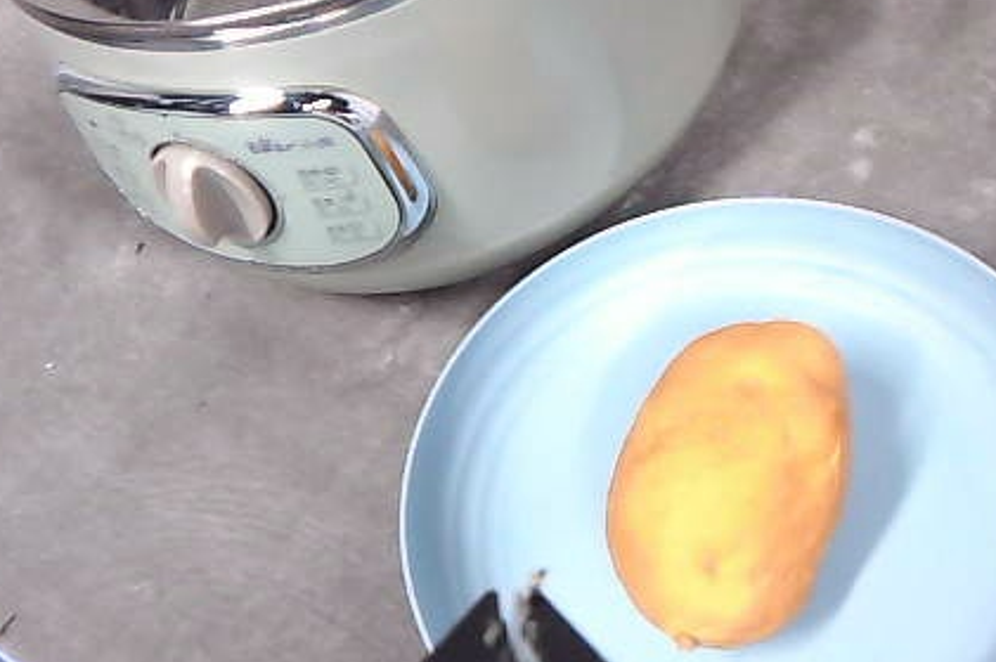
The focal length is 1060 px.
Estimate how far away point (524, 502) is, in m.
0.341
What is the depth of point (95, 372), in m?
0.419
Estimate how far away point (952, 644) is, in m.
0.291
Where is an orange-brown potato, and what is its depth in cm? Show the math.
Pixel: (727, 485)
Endpoints: (728, 327), (728, 644)
Apparent span = 644 − 327 = 317 px
Actual span ≈ 8.6 cm
Depth = focal length × actual span / apparent span = 1060 × 8.6 / 317 = 28.8 cm
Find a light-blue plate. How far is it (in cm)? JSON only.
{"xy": [949, 630], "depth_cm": 29.2}
